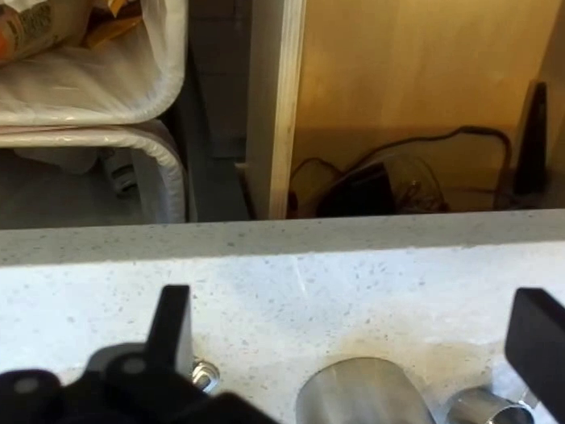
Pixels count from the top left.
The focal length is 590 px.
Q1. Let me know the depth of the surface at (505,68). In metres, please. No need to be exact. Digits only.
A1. 0.47

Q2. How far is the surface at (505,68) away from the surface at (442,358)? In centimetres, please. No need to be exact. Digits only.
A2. 23

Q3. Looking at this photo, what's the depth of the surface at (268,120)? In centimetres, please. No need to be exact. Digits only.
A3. 37

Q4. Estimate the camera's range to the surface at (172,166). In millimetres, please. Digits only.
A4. 514

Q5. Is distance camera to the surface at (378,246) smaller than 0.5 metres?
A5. Yes

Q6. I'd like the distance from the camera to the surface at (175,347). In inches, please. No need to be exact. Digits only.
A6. 5

